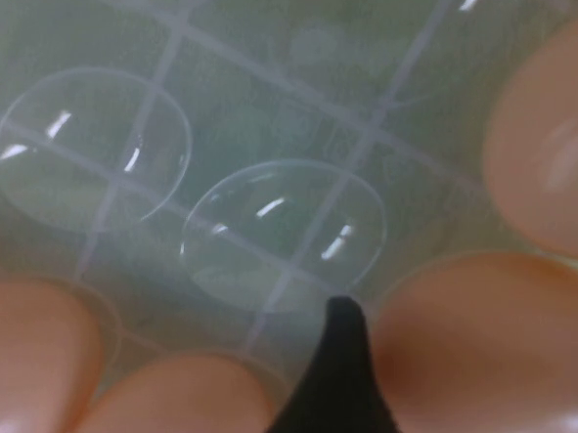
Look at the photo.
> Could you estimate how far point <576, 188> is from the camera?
about 9.6 cm
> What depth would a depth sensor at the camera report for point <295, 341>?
about 15.5 cm
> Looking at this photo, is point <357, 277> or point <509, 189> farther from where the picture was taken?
point <357, 277>
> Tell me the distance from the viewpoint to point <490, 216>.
about 13.5 cm
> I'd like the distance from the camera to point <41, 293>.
about 14.6 cm
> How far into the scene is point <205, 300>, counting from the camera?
about 15.5 cm
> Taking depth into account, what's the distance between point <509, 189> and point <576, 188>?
about 1.1 cm
